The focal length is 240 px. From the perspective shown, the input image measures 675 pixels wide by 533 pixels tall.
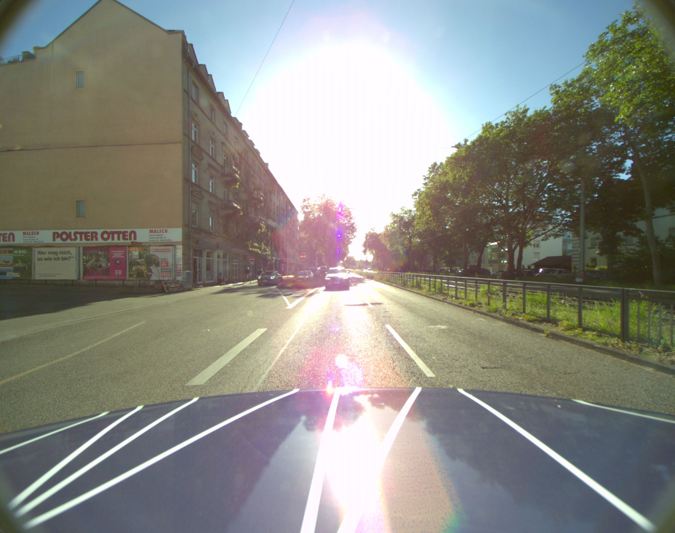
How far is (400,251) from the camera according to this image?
7909cm

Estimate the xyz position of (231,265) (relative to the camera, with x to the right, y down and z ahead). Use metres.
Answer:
(-11.66, -0.40, 25.64)

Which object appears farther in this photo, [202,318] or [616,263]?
[616,263]

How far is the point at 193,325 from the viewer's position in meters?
7.56

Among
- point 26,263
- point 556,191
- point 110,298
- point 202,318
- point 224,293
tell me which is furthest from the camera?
point 556,191

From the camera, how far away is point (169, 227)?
17.7 m

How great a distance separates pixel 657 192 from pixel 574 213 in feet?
18.6

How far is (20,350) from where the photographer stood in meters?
5.63

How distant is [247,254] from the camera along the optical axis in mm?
30210

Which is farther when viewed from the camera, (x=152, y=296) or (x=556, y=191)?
(x=556, y=191)

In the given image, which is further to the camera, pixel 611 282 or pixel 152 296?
pixel 611 282

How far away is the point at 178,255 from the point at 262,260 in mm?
18859

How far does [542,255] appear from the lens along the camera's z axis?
5631cm

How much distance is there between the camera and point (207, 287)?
20.7 metres

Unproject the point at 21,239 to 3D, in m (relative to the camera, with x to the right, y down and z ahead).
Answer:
(-25.39, -2.38, 18.98)

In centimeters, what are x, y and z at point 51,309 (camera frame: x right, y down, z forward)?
(-1211, 171, 999)

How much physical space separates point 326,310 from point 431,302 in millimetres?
4874

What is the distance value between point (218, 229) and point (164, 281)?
7.11 m

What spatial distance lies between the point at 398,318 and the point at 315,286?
13.5 m

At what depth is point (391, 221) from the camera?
218 feet

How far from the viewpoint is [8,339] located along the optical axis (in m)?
6.44

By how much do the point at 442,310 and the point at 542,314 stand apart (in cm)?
301

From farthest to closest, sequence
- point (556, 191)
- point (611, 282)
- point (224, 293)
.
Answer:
1. point (556, 191)
2. point (611, 282)
3. point (224, 293)
